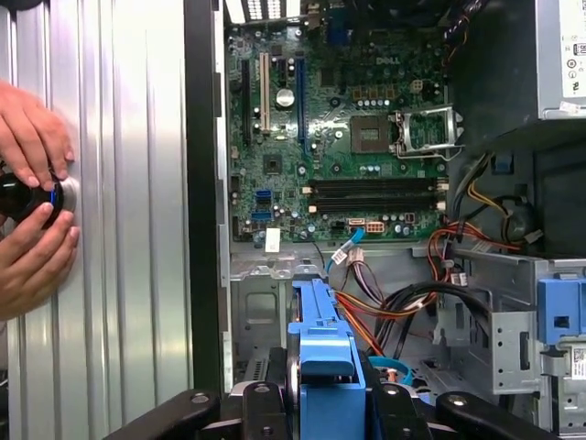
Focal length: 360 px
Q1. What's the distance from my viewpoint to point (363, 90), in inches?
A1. 16.0 in from the camera.

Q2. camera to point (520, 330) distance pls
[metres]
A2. Point (520, 330) sits about 0.264 m away.

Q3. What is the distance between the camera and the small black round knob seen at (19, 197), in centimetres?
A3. About 37.4 cm.

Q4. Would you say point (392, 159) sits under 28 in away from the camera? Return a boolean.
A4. True

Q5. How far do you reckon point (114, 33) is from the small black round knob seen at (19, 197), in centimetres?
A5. Approximately 21.7 cm.

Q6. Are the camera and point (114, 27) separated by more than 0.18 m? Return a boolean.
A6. True

